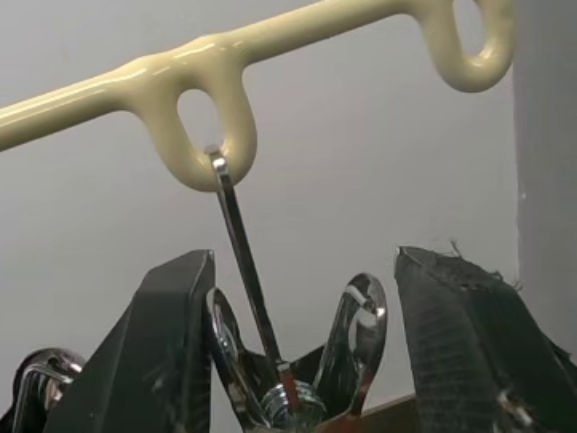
Query: Locate a metal clip with one point. Answer in JSON.
Result: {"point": [293, 429]}
